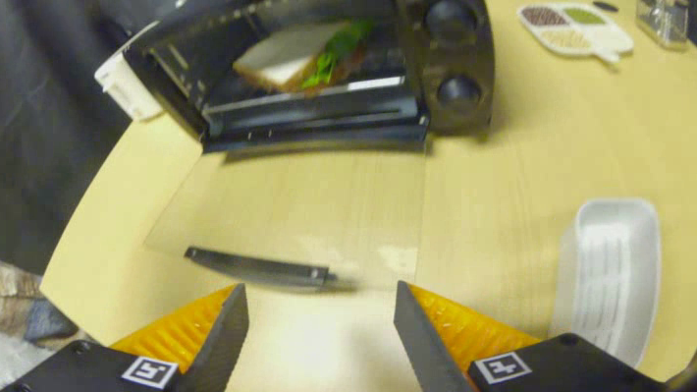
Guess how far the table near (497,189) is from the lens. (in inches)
Roughly 10.1 in from the viewpoint.
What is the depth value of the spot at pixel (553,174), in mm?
I'd say 245 mm.
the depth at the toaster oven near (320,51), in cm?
Roughly 26.3 cm.
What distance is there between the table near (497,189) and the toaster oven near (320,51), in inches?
Best guess: 8.3 in.
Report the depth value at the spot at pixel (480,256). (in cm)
22.9 cm.
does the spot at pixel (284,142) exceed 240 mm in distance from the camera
yep
